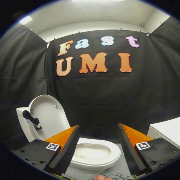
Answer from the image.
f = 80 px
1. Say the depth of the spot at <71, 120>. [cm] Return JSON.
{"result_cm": 131.1}
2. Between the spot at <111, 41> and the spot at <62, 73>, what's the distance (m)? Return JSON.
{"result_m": 1.051}
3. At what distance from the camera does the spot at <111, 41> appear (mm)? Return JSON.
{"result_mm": 1082}
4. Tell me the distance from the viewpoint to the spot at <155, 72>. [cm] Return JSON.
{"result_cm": 84.1}
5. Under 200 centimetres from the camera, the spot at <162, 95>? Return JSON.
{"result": true}
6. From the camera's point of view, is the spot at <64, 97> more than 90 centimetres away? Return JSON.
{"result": true}
